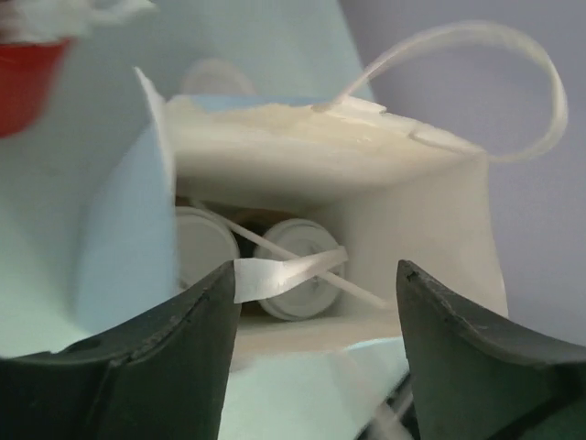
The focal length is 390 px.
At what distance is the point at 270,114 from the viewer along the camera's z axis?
206mm

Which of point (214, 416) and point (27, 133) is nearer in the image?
point (214, 416)

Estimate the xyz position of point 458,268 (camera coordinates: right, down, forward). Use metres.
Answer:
(0.119, 0.034, 0.273)

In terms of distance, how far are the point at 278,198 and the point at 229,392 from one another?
217 mm

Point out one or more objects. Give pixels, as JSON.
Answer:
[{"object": "white handle strip", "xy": [285, 273]}]

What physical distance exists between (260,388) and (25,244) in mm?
272

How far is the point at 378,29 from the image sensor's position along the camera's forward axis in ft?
2.257

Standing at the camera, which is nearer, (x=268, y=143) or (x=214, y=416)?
(x=214, y=416)

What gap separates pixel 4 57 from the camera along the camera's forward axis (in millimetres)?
225

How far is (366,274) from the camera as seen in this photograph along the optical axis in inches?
13.62

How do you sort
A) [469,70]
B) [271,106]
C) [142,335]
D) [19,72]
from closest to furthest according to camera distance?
[142,335] < [271,106] < [19,72] < [469,70]

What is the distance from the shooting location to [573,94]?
0.522 meters

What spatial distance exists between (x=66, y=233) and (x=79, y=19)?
0.204m

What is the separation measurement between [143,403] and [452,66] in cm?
68.4

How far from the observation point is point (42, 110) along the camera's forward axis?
14.02 inches

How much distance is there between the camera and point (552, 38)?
51.6cm

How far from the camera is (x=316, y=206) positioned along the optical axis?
39.5 cm

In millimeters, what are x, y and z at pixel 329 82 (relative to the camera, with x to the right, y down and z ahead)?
(57, -211, 603)
